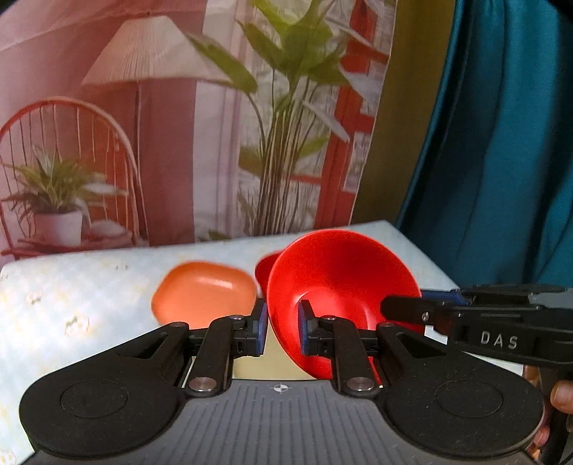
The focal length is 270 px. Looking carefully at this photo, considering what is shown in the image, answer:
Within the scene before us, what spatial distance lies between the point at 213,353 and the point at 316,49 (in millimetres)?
526

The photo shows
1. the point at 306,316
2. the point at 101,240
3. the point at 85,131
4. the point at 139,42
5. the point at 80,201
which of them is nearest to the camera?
the point at 306,316

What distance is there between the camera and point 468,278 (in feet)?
1.606

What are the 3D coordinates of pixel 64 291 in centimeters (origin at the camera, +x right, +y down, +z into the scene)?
(-38.4, 9.3, 35.2)

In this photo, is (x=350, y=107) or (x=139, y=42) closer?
(x=139, y=42)

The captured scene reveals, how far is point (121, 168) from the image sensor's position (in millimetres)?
448

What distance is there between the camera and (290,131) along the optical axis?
0.504 metres

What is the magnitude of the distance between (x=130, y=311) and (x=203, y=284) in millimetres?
130

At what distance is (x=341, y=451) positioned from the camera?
39 mm

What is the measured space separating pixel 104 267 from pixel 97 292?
0.067 meters

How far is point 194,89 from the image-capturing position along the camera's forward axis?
406 mm

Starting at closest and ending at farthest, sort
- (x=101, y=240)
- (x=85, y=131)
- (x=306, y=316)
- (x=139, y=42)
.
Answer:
(x=306, y=316) < (x=139, y=42) < (x=85, y=131) < (x=101, y=240)

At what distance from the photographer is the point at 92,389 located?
0.157 feet

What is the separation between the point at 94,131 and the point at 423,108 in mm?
765

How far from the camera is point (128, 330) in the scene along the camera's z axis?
329mm

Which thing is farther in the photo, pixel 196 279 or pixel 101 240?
pixel 101 240

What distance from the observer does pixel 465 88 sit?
48.9 centimetres

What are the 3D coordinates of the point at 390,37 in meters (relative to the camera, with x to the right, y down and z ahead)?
(0.238, -0.440, 0.423)

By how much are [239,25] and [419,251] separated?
62.1 centimetres

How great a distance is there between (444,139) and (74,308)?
915 millimetres

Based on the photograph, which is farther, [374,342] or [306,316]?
[306,316]

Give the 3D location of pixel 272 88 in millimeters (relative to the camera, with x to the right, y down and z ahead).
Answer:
(-17, -279, 442)

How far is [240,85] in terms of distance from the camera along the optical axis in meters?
0.423
